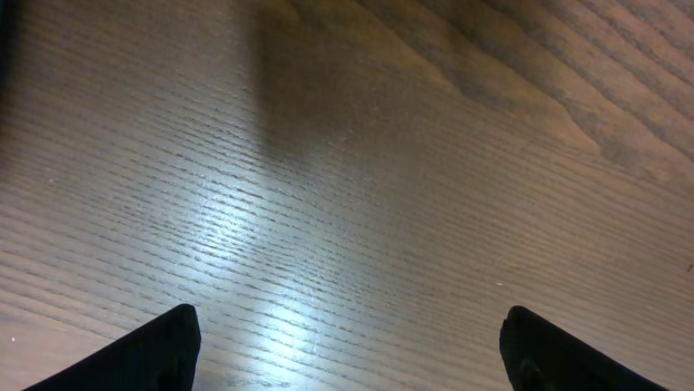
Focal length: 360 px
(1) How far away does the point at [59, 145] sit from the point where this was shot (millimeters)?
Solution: 156
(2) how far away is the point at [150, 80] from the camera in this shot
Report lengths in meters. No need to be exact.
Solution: 0.15
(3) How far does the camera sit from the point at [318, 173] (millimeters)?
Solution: 172
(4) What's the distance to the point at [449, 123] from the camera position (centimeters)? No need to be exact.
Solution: 17
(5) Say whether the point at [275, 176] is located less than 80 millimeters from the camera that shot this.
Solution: no
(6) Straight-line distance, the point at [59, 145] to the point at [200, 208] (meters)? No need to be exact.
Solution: 0.06
